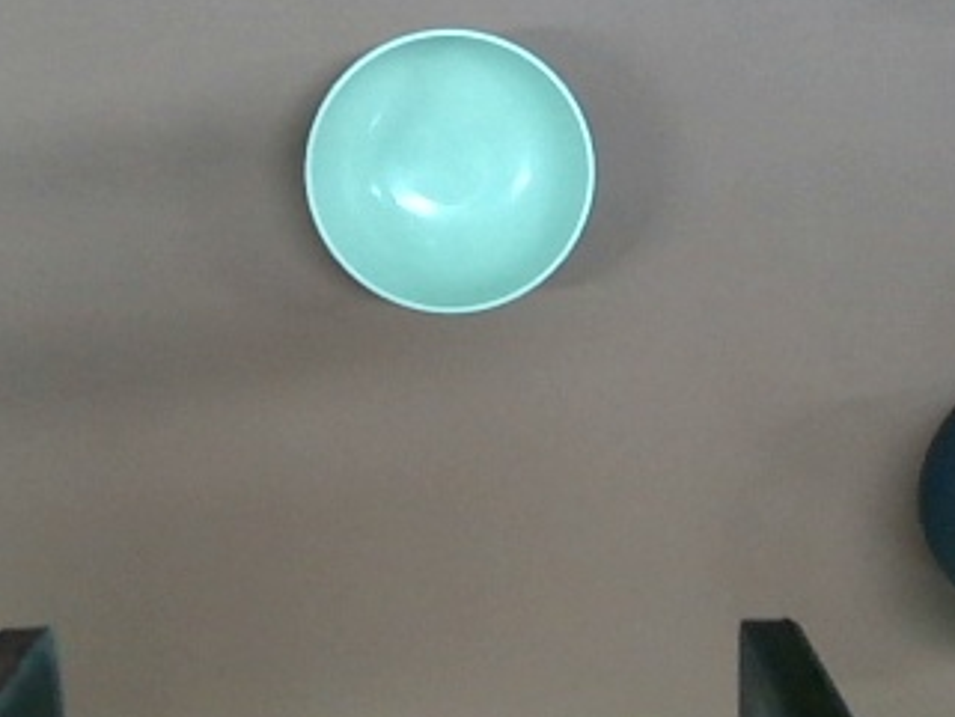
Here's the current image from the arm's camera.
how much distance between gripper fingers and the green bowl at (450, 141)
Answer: 42.3 cm
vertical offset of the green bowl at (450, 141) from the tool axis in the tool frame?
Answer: up 5.0 cm
